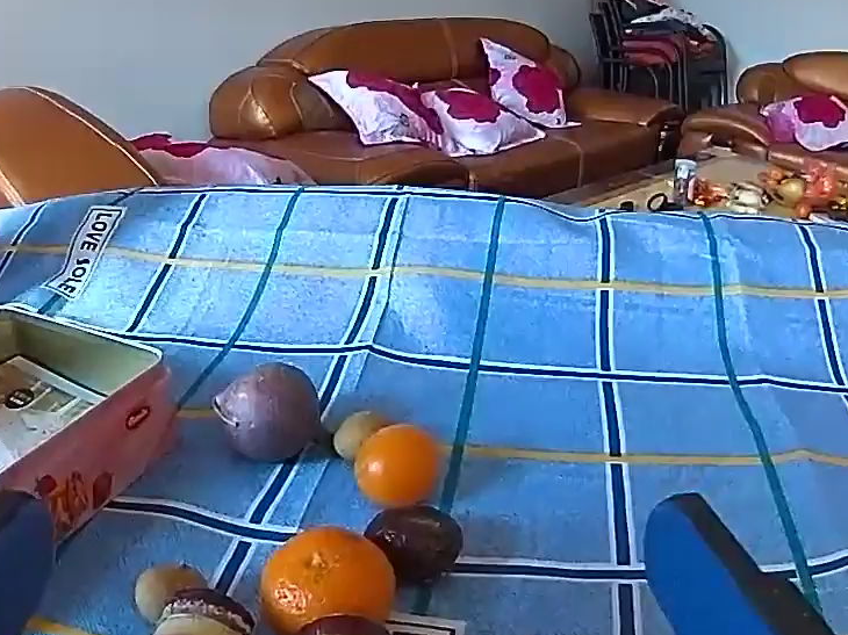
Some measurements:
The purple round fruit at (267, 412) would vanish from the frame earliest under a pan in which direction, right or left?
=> right
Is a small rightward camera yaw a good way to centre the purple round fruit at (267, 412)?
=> no
